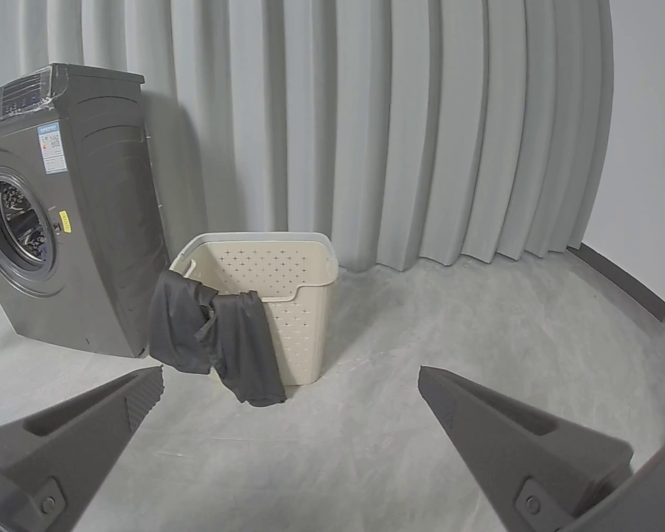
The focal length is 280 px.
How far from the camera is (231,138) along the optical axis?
0.950 meters

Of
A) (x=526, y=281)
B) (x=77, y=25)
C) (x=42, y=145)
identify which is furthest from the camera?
(x=526, y=281)

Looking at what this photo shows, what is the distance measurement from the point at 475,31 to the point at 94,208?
4.612ft

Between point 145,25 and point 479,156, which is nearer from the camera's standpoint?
point 145,25

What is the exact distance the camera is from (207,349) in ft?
1.854

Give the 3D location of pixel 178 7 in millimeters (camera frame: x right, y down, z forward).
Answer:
(-520, -923, 626)

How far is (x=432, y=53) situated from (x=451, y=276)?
0.949 metres

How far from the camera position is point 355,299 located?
1117 mm

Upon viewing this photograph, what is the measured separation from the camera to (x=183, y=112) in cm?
83.4

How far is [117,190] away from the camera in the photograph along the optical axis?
0.599 meters

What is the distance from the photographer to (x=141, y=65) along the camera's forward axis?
67.0cm

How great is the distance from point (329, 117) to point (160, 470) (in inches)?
47.05

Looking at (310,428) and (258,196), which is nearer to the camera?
(310,428)

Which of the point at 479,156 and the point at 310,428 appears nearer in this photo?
the point at 310,428

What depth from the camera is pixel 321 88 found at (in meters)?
0.862

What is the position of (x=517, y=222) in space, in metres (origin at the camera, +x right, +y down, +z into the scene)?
(0.938, -0.195, 1.279)

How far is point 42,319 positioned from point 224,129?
3.170 feet

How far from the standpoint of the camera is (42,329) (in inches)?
24.96

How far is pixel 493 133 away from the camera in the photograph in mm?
1034

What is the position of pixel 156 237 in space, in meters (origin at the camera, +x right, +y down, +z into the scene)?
(-0.621, -0.091, 0.858)

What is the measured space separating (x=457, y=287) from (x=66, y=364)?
1.550 meters

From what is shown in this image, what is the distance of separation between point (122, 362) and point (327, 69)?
4.026ft

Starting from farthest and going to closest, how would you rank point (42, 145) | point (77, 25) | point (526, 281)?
point (526, 281) > point (77, 25) > point (42, 145)
